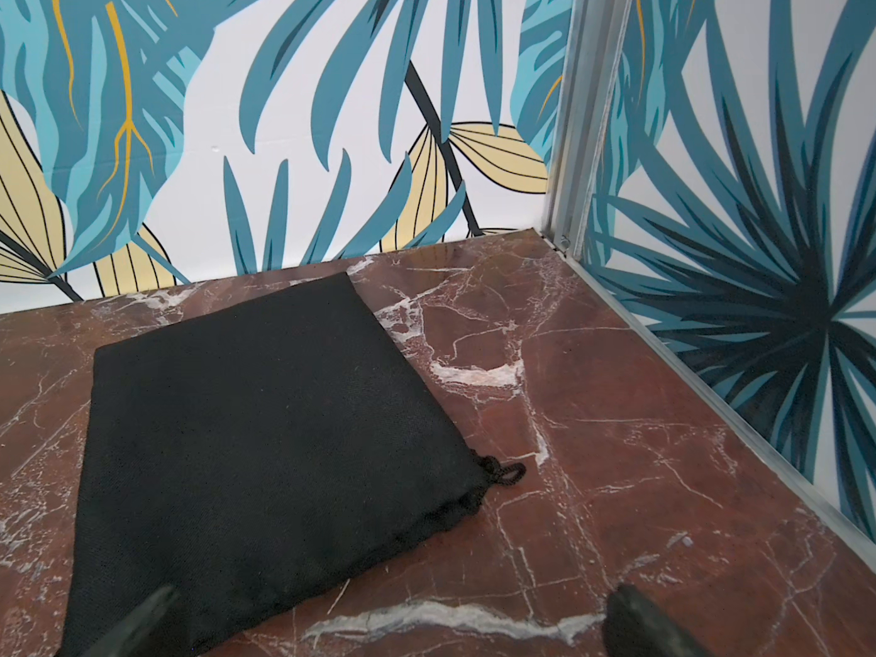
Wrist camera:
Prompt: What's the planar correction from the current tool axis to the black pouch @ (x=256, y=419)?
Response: 87 millimeters to the left; 60 millimeters down

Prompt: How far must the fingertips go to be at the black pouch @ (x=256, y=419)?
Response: roughly 194 millimeters

